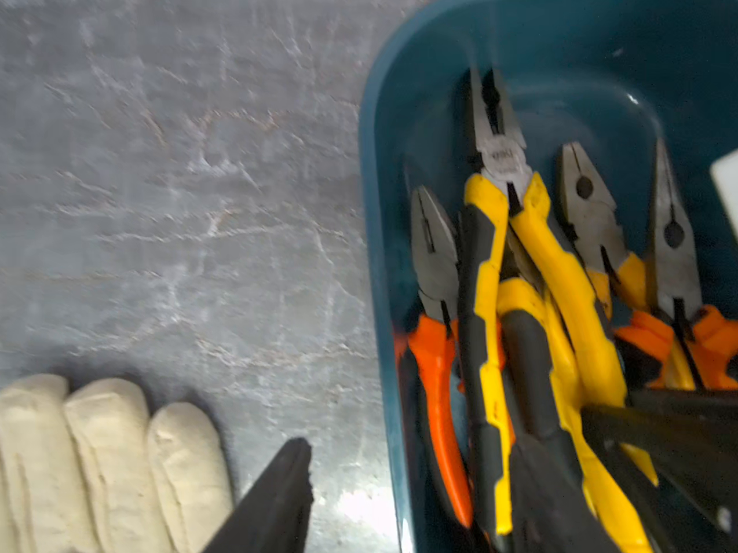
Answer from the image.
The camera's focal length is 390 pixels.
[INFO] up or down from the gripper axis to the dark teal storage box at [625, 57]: up
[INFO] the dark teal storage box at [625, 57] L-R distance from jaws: right: 0.105 meters
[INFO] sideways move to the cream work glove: left: 0.155 meters
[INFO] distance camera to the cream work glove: 0.178 meters
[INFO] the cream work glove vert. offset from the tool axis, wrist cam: down: 0.089 meters
